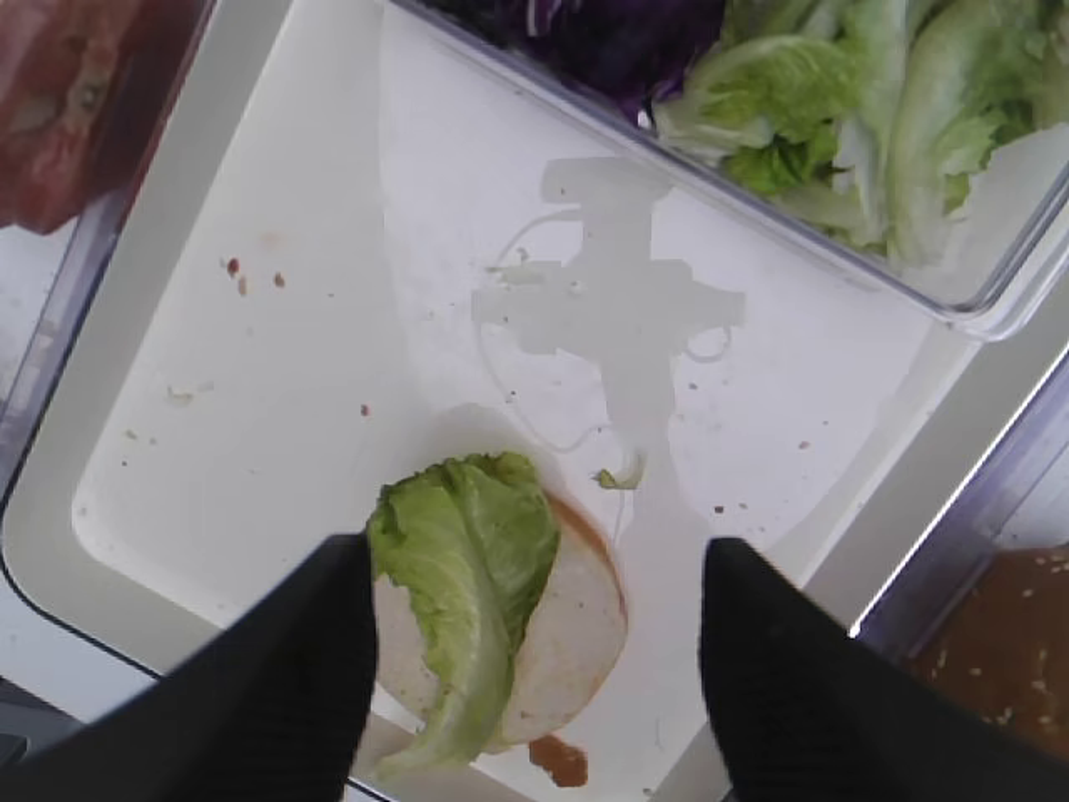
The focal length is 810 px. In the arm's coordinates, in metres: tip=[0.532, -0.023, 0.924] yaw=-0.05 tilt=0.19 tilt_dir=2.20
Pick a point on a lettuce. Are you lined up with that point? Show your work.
Lettuce: pixel (465, 533)
Going straight down, the gripper lands at: (590, 374)
Offset right in the image ≈ -0.034 m
Offset up in the image ≈ -0.041 m
Image right, in the arm's axes = (cos(yaw), sin(yaw)) = (cos(-0.05), sin(-0.05)) = (0.999, -0.050)
Image up, in the arm's axes = (-sin(yaw), cos(yaw)) = (0.050, 0.999)
Move = offset right × image right + offset up × image up = -0.034 × (0.999, -0.050) + (-0.041) × (0.050, 0.999) = (-0.036, -0.039) m
New position = tip + move = (0.532, -0.023) + (-0.036, -0.039) = (0.496, -0.062) m
Length of the move = √((-0.036)² + (-0.039)²) = 0.053 m
Lined up (within 0.02 m)? 0.053 ≥ 0.02, so no
